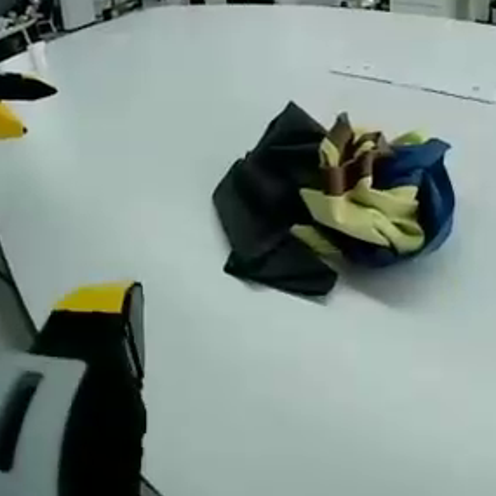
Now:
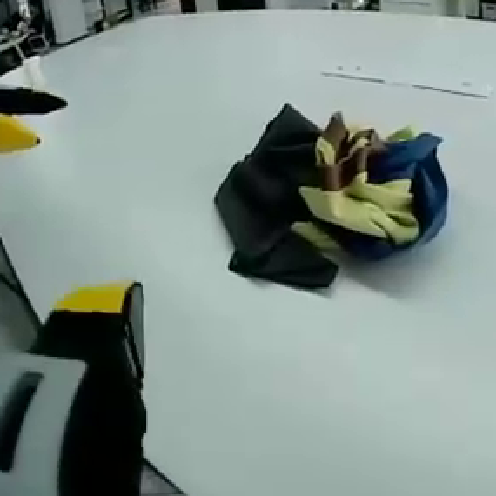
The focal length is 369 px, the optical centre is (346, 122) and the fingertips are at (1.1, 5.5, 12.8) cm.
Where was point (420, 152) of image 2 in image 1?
[427, 159]
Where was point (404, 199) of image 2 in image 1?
[409, 206]
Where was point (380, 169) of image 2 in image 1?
[385, 174]
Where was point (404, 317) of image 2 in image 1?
[405, 326]
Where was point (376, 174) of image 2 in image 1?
[382, 179]
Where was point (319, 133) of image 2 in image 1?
[324, 133]
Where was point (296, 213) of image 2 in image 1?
[297, 215]
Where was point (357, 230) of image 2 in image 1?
[359, 237]
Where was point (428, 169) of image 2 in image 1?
[435, 176]
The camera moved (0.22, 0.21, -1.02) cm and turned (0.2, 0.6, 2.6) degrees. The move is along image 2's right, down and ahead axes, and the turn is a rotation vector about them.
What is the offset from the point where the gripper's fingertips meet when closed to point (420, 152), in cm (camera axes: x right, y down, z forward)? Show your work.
Same point in image 1: (427, 159)
Lens distortion: small
With the camera's turn undone = (427, 159) rotated by (-0.2, -0.6, -2.6) degrees = (425, 157)
Parallax in x = 425 - 420 = 5 px, too small to triangulate
Estimated depth ≈ 31.3 cm
Right of the camera ≈ 6.4 cm
Down from the camera ≈ 2.7 cm
From the fingertips = (right, down, depth) - fingertips = (6.4, 2.7, 31.3) - (1.1, 5.5, 12.8) = (5.3, -2.8, 18.5) cm
Would closing now pinch that exact spot? no
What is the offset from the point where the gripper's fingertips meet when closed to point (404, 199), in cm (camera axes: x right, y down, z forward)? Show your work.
Same point in image 1: (409, 206)
Lens distortion: small
With the camera's turn undone = (409, 206) rotated by (-0.2, -0.6, -2.6) degrees = (409, 204)
Parallax in x = 409 - 404 = 5 px, too small to triangulate
Estimated depth ≈ 27.9 cm
Right of the camera ≈ 4.5 cm
Down from the camera ≈ 6.0 cm
From the fingertips = (right, down, depth) - fingertips = (4.5, 6.0, 27.9) - (1.1, 5.5, 12.8) = (3.4, 0.5, 15.1) cm
Would closing now pinch that exact spot? no
